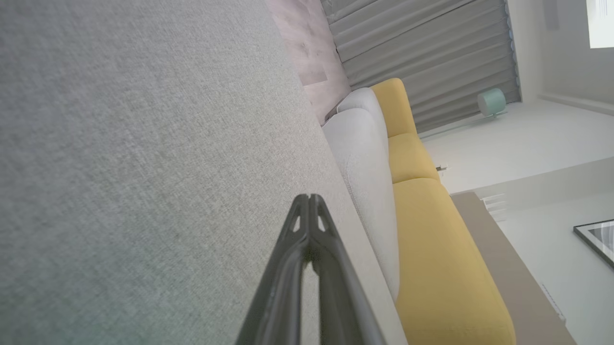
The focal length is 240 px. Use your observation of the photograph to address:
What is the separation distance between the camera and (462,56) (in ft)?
9.643

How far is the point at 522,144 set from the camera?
2.068 metres

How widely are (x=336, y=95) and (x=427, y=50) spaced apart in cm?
163.8

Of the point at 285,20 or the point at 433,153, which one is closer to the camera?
the point at 285,20

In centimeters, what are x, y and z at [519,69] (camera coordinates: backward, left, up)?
(-272.4, -259.0, 138.6)

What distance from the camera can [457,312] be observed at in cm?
75.3

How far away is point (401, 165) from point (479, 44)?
2.300 metres

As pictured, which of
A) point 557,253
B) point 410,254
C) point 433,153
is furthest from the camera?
point 433,153

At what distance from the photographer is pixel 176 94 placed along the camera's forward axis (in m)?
0.142

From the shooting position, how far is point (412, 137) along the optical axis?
2450mm

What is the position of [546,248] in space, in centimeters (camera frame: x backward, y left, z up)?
(-134.9, -144.6, -39.4)

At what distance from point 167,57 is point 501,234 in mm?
1719

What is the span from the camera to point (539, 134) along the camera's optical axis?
2086 millimetres

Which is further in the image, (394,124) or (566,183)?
(394,124)

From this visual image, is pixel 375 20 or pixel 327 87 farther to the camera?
pixel 375 20

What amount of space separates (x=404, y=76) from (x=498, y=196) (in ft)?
7.205

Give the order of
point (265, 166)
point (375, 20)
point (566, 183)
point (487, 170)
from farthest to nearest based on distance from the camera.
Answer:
point (375, 20), point (487, 170), point (566, 183), point (265, 166)

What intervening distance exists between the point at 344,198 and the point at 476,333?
72.1 cm

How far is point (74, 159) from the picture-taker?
93mm

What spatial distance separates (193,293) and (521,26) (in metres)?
3.959

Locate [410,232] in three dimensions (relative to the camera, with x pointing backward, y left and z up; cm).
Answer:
(-118.1, -52.3, -24.7)

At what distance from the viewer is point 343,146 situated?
0.806 m

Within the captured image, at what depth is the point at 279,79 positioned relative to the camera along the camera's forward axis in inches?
11.14
